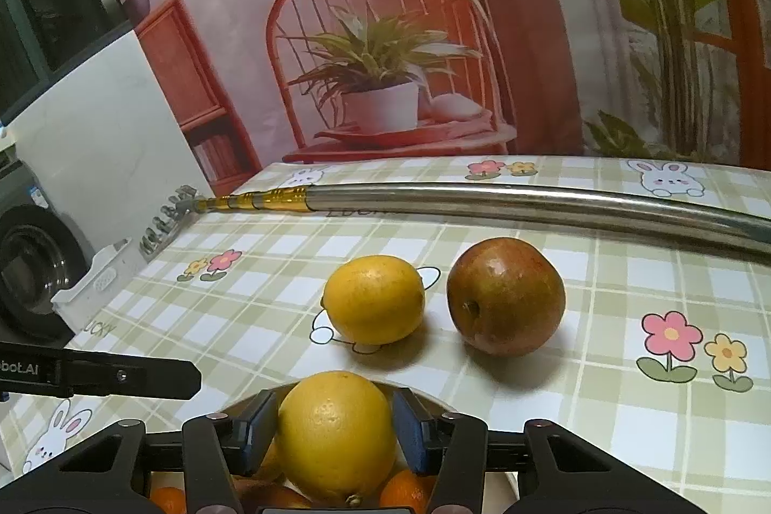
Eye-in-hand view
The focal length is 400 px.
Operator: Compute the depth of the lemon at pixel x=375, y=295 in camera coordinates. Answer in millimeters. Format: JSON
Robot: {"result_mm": 229}
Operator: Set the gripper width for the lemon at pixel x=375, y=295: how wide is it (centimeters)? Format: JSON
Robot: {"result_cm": 6.2}
